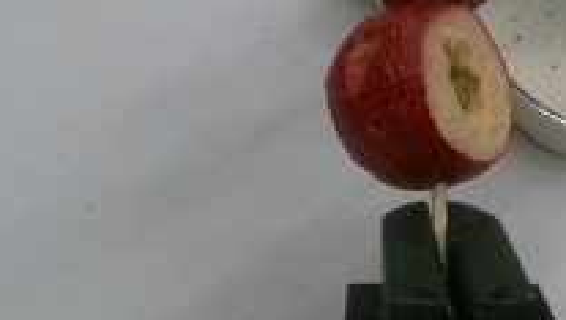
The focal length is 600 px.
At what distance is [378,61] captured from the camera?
7.7cm

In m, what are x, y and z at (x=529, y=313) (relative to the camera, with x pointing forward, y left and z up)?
(0.068, -0.030, -0.019)

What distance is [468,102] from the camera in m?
0.078

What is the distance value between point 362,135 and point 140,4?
14.3 cm

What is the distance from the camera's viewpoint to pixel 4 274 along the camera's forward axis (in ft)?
0.487

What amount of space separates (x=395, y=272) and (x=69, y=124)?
0.123 meters

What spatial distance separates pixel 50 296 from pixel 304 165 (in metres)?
0.069

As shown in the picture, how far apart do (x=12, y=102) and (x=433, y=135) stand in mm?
144

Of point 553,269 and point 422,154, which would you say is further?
point 553,269

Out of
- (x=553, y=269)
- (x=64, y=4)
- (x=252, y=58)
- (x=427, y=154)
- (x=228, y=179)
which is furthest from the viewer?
(x=64, y=4)

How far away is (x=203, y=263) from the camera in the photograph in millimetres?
145

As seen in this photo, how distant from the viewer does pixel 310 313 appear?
5.31 inches

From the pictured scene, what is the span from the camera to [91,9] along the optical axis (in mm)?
205

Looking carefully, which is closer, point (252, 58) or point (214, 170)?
point (214, 170)

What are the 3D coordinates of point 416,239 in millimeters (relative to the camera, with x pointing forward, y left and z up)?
(87, -20, -12)

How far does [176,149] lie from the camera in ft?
0.550

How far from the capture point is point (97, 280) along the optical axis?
0.476 ft
